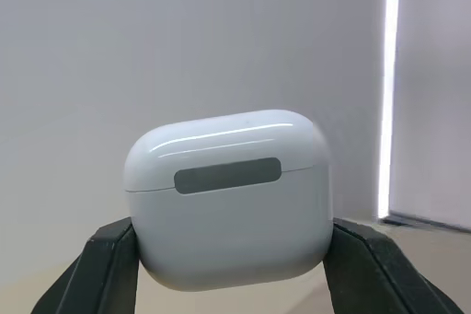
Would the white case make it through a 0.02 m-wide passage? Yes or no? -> no
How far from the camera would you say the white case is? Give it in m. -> 0.084
